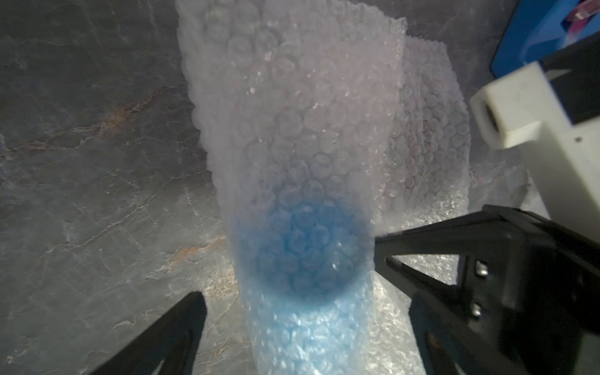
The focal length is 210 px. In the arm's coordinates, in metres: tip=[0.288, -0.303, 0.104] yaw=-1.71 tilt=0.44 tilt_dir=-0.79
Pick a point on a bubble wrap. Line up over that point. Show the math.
Bubble wrap: pixel (309, 127)
Where the gripper would land: (274, 236)
Offset right in the image: about 0.005 m
Offset up in the image: about 0.073 m
Image right, in the arm's axes = (cos(yaw), sin(yaw)) = (cos(-1.71), sin(-1.71)) = (-0.139, -0.990)
Image up, in the arm's axes = (-sin(yaw), cos(yaw)) = (0.990, -0.139)
Move = offset right * image right + offset up * image up = 0.005 * (-0.139, -0.990) + 0.073 * (0.990, -0.139) = (0.072, -0.015) m
Goal = tip + move = (0.288, -0.303) + (0.072, -0.015) = (0.360, -0.318) m
Distance to move = sqrt(0.072^2 + (-0.015)^2) = 0.074 m
Lined up before moving (within 0.02 m)? 0.074 >= 0.02, so no
